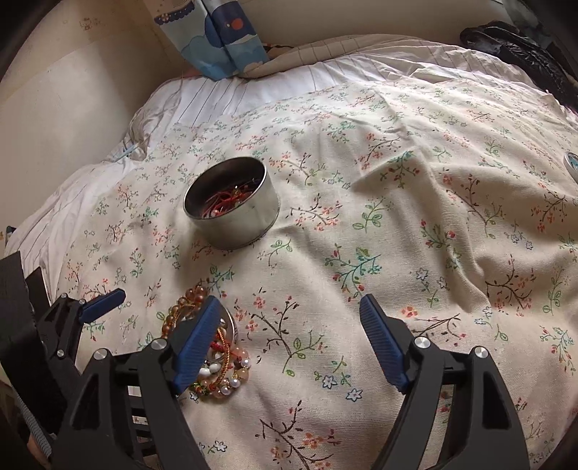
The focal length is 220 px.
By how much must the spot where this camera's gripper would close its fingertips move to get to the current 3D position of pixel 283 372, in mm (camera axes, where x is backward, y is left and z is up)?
(-3, 6, -51)

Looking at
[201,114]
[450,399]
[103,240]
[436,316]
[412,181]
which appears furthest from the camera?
[201,114]

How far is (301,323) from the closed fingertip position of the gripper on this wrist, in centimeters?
3.1

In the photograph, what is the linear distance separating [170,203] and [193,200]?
5.42 inches

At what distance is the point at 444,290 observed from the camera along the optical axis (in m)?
0.13

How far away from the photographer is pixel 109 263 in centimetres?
25.6

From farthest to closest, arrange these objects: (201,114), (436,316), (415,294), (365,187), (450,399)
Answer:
1. (201,114)
2. (365,187)
3. (415,294)
4. (436,316)
5. (450,399)

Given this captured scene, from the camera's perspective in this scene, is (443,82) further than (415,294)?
Yes

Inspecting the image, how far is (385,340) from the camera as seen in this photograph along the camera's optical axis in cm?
7.9

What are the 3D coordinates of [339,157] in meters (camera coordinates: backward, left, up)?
(-0.251, -0.060, 0.103)

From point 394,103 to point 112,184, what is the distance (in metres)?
0.59

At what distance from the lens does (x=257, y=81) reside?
672 millimetres

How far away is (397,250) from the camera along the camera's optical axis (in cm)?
16.2

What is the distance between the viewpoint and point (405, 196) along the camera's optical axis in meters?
0.17

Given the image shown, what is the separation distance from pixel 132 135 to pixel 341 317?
0.92m

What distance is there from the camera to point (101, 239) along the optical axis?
0.31 metres

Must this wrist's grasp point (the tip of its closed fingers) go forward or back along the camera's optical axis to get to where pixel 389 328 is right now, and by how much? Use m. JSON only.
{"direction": "back", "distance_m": 0.047}

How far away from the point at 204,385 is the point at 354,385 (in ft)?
0.36

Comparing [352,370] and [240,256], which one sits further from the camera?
[240,256]

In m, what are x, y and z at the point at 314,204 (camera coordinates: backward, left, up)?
(-0.232, -0.026, 0.041)

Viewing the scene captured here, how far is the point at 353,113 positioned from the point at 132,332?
1.390ft

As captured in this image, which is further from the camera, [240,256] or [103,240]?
[103,240]

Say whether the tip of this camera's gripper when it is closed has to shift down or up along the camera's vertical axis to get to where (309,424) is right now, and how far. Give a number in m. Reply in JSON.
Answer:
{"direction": "down", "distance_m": 0.068}

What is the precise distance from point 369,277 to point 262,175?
154 mm

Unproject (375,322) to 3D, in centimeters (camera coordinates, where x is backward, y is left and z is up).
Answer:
(-9.3, -3.9, -3.7)

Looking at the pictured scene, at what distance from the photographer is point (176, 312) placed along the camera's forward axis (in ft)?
0.60

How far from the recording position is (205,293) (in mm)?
197
